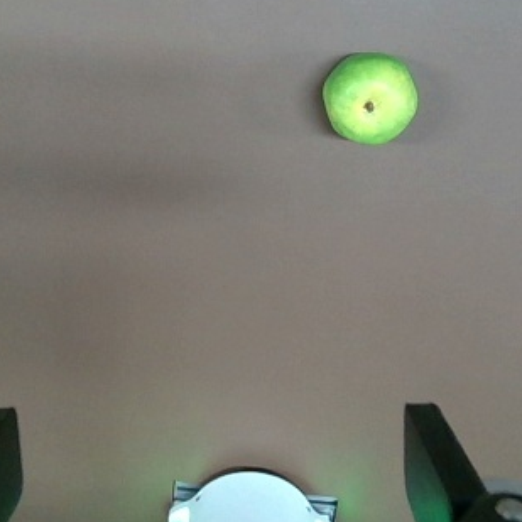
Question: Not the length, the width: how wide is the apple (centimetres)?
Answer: My estimate is 7.8 cm.

